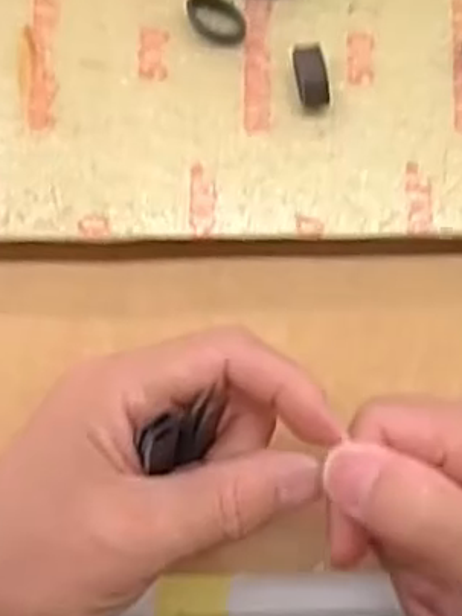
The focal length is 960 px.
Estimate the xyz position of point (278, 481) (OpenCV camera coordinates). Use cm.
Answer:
(1.4, 4.9, 27.7)

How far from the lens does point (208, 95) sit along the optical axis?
32.7cm

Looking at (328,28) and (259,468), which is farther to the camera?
(328,28)

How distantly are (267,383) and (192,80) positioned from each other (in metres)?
0.115

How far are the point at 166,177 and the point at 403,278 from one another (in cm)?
9.2

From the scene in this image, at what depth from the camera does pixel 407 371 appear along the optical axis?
34.4cm

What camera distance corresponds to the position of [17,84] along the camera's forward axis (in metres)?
0.329

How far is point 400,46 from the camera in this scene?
328 mm

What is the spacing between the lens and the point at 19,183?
325 mm

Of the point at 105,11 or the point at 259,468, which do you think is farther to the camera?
the point at 105,11

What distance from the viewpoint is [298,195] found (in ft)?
1.064

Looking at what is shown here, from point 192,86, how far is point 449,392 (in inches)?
5.57

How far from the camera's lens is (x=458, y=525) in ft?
0.851

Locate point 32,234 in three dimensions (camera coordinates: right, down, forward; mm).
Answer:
(-65, -25, 325)

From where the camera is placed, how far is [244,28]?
325 mm

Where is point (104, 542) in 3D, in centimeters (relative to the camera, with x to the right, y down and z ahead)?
(-3.3, 6.2, 26.7)

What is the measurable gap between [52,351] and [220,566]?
95 millimetres

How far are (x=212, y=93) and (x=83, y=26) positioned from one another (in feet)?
0.164

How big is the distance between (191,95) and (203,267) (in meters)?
0.061

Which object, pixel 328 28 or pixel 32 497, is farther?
pixel 328 28

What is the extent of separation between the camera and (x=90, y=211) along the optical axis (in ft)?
1.066
